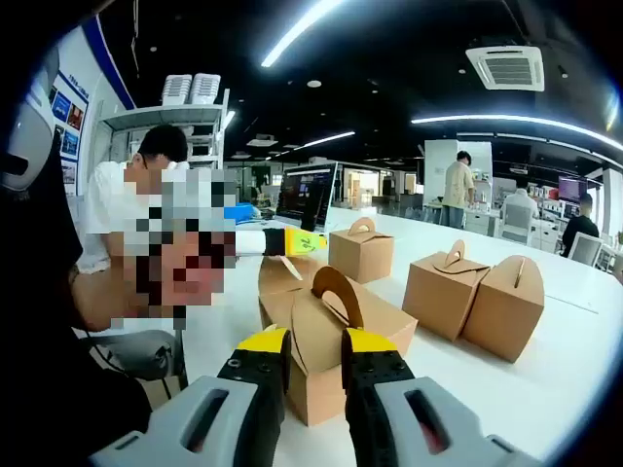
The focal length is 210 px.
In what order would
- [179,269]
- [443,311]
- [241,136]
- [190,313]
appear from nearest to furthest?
1. [179,269]
2. [443,311]
3. [190,313]
4. [241,136]

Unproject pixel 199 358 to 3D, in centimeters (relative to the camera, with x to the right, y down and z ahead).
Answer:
(-13.2, 14.1, 17.1)

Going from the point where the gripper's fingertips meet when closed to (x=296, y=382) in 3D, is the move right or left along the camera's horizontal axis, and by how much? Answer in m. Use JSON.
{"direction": "left", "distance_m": 0.024}

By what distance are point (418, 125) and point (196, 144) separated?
4489mm

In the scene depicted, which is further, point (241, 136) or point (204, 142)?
point (241, 136)

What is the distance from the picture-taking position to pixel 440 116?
2884mm

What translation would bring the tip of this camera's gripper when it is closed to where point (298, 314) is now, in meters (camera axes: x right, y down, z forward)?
(-0.024, 0.002, 0.010)

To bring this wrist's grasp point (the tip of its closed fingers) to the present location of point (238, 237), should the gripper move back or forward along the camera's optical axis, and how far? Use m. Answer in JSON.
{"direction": "forward", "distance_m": 0.052}

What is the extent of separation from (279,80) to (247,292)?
337.6cm

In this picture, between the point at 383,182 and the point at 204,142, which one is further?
the point at 383,182

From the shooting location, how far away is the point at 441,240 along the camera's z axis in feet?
2.199

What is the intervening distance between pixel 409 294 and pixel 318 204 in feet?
1.616

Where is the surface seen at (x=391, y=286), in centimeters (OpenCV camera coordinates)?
(14.3, 9.9, 35.8)

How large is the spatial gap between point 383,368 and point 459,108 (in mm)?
4139

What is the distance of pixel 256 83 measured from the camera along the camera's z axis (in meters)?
2.546

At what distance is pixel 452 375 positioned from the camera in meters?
0.141

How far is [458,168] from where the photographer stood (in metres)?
2.249

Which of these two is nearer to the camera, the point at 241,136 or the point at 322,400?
the point at 322,400

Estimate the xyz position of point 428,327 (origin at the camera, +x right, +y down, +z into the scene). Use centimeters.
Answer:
(15.2, 12.6, 22.4)

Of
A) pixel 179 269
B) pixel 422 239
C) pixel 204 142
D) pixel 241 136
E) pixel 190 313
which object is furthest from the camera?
pixel 241 136

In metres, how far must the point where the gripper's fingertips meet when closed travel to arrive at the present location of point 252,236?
0.105

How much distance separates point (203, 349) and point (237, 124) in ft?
16.909

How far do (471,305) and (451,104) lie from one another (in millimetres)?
3884

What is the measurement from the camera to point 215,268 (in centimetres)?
18.6

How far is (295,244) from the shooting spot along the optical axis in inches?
7.84

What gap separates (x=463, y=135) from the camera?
341.3 cm

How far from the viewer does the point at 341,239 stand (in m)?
0.386
